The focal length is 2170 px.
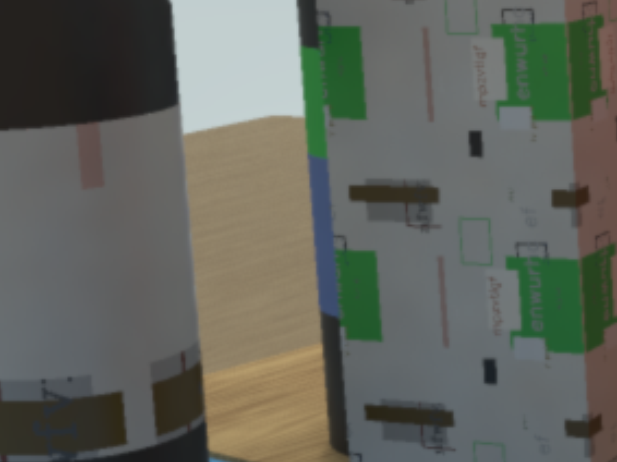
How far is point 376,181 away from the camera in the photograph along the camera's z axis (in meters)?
0.52

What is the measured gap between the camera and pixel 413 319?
1.721ft

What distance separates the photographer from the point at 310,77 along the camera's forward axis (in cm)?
60.0

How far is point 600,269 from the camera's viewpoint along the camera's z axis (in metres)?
0.51

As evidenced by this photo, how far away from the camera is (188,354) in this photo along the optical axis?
0.51m

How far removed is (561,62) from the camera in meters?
0.49

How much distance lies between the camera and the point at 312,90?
0.60 meters

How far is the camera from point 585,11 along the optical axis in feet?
1.63
